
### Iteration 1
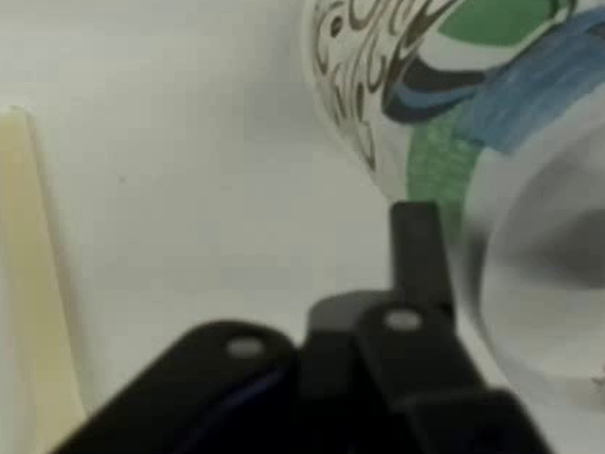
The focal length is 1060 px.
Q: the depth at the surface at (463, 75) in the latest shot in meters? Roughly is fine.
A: 0.18

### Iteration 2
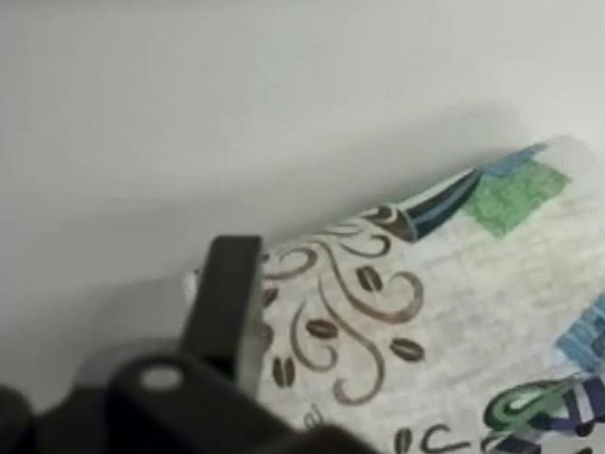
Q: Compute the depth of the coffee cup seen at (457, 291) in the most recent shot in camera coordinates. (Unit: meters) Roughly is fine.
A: 0.28

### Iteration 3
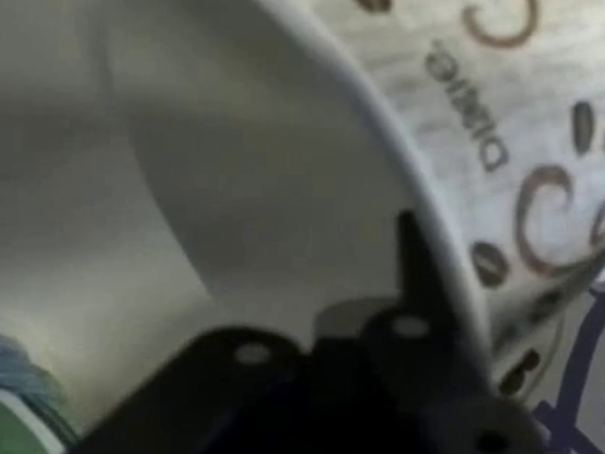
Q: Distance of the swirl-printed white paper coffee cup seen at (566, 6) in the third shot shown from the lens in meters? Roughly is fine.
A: 0.14
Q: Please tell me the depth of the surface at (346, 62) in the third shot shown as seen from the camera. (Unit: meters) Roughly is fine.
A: 0.13
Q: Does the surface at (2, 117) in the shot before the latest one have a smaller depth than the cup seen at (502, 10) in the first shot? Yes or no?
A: no
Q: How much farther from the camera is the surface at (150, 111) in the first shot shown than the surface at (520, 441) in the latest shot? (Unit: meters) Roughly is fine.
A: 0.17
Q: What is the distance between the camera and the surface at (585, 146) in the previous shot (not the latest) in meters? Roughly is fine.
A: 0.32
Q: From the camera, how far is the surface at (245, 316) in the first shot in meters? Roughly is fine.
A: 0.30
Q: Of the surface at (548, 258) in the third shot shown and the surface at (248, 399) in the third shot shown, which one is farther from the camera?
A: surface at (548, 258) in the third shot shown
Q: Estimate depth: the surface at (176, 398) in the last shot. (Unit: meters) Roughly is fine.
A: 0.11
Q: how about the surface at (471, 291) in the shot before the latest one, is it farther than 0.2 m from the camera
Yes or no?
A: yes
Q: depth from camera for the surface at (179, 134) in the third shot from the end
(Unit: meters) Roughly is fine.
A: 0.27
